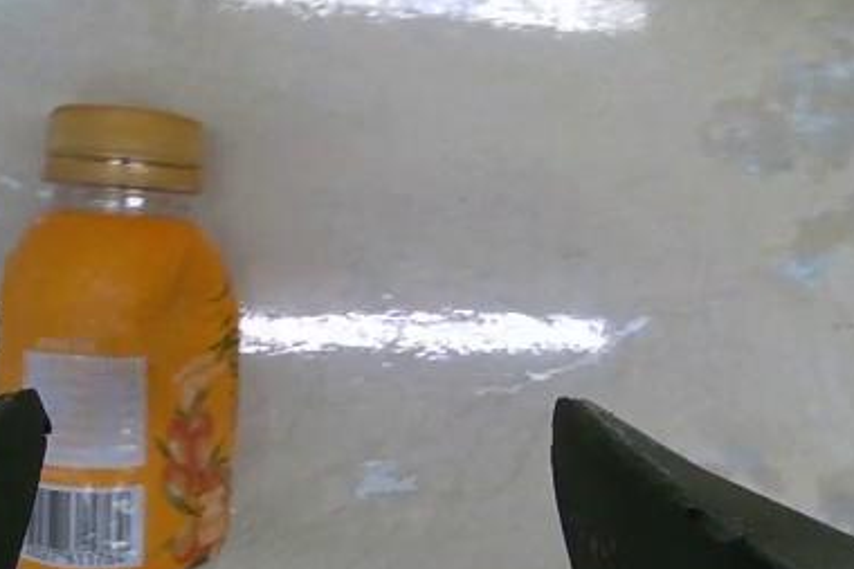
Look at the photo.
If the gripper was sweeping rightward in the camera view to line up with the gold cap at x=100, y=142 and stopped now, which describes its error, overshot or stopped short? Answer: overshot
Would someone who claims the gold cap at x=100, y=142 lies right of the image centre be mistaken? Answer: yes
